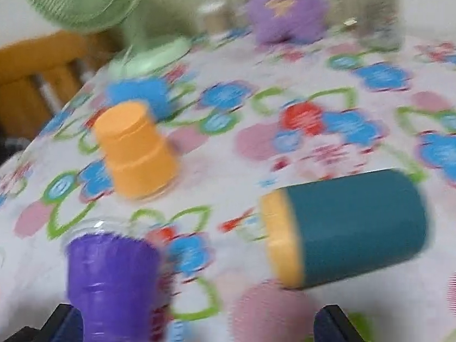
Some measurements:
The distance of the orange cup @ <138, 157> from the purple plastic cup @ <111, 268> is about 12.3 centimeters.
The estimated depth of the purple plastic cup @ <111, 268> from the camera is 19.9 centimeters.
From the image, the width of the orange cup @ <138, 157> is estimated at 5.9 centimeters.
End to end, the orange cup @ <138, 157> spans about 8.9 centimeters.
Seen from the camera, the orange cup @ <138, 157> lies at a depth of 28.9 centimeters.
